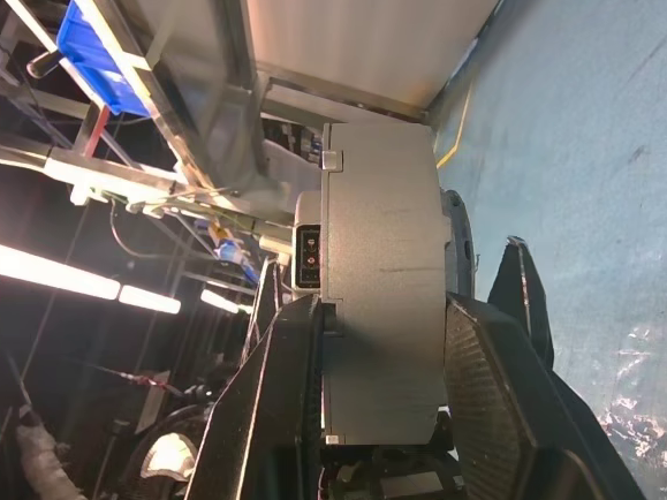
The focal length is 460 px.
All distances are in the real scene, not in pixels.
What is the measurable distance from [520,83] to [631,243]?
30.7cm

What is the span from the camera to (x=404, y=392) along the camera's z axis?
10.0cm

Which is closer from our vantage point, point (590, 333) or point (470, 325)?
point (470, 325)

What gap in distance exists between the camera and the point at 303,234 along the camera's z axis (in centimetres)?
11.4

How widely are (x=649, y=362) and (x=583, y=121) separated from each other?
0.634 ft

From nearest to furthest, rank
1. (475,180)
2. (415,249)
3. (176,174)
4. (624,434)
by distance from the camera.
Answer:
1. (415,249)
2. (624,434)
3. (475,180)
4. (176,174)

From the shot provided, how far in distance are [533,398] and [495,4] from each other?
801mm

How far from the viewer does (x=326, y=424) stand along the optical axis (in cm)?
10.6

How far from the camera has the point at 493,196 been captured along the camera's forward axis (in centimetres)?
46.8

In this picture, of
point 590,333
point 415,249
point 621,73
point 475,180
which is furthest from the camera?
point 475,180

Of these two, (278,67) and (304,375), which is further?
(278,67)

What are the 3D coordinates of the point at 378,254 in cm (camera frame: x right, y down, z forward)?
(0.9, 0.1, 9.5)

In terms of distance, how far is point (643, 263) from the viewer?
8.96 inches

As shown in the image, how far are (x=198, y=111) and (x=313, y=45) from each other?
29.2 centimetres

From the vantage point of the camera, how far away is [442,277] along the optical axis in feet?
0.305

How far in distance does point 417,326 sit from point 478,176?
0.478 meters

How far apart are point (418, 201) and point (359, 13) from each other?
0.799m

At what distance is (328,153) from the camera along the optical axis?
10.8 centimetres

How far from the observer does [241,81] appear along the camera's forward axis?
89.2cm

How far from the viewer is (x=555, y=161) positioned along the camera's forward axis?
0.354 metres

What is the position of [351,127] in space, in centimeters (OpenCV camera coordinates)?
(0.5, -3.1, 11.5)

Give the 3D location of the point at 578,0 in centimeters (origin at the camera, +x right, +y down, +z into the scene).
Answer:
(21.5, -21.9, 40.0)

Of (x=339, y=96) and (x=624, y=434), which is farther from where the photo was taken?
(x=339, y=96)
